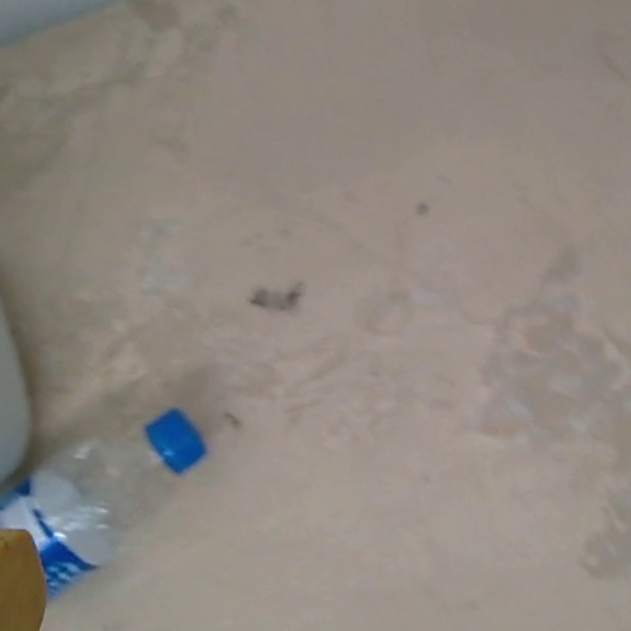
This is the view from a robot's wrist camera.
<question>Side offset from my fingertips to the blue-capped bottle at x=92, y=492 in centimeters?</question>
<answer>left: 13.9</answer>
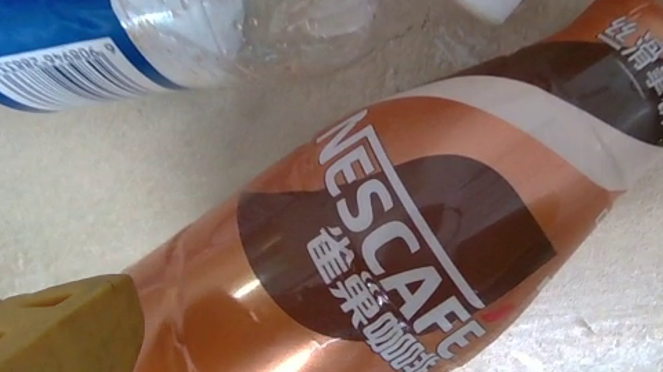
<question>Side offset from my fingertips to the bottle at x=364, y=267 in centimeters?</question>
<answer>left: 0.8</answer>
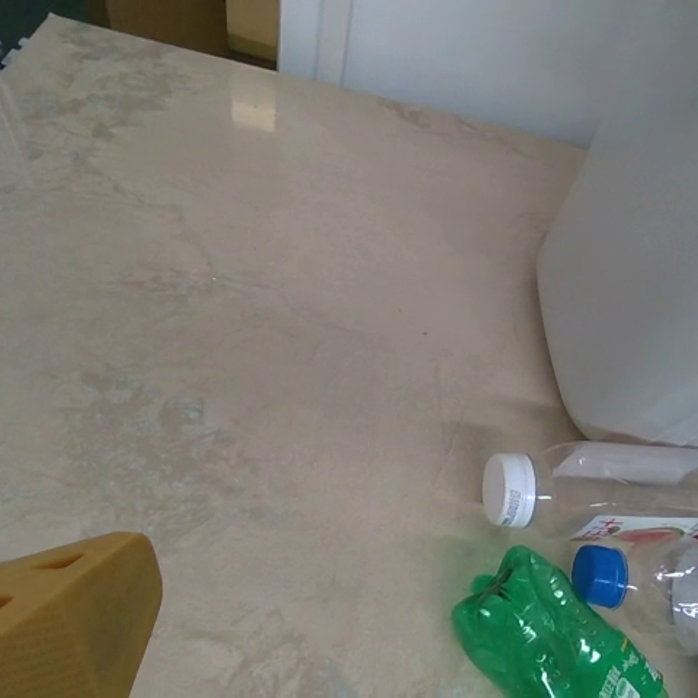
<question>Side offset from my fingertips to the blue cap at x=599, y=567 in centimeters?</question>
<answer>right: 8.7</answer>
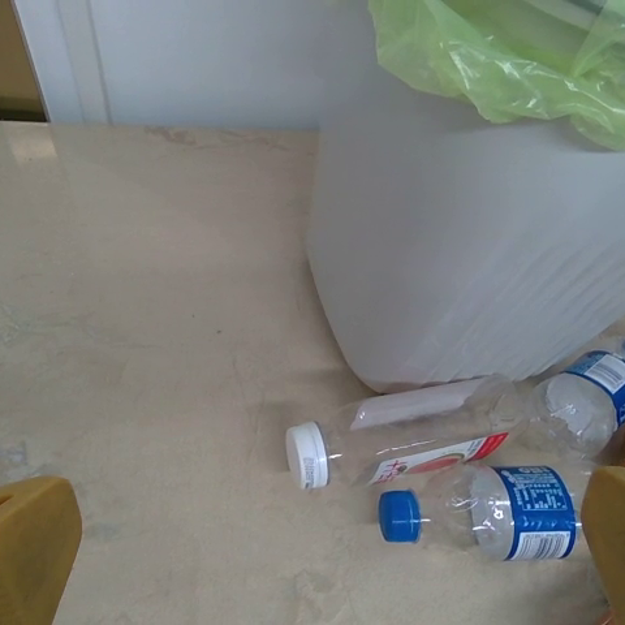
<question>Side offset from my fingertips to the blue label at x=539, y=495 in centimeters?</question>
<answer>right: 13.2</answer>
